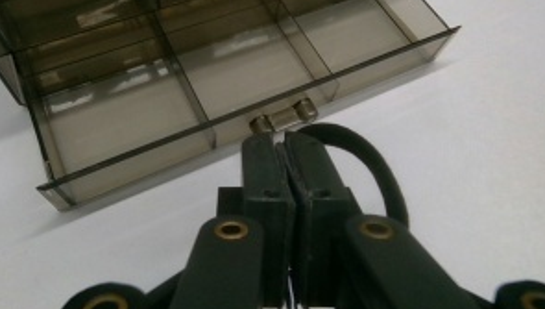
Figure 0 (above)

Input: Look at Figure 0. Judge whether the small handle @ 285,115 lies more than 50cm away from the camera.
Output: no
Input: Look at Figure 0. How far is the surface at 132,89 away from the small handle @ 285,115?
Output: 8.6cm
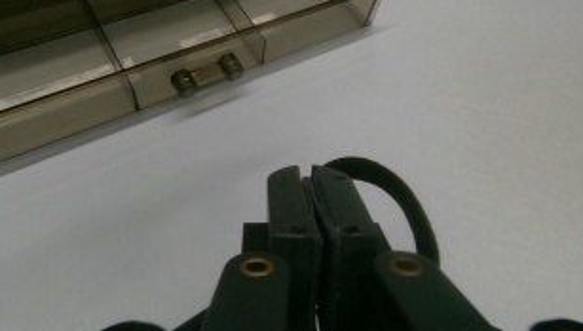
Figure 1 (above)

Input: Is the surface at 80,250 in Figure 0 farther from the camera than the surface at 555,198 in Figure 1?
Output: no
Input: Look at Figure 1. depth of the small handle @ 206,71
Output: 20.0cm
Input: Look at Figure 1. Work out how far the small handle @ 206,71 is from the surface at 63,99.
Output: 6.6cm
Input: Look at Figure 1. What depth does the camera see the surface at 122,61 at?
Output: 21.7cm
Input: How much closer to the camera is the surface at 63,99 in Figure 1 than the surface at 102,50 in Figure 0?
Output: 3.8cm
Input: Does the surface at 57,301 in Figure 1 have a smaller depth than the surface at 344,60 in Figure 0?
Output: yes
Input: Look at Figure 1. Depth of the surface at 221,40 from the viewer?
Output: 19.3cm
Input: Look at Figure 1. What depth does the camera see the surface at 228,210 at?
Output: 18.4cm
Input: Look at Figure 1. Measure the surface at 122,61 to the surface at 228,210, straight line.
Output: 10.4cm
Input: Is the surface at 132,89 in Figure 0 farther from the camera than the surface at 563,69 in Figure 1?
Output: no
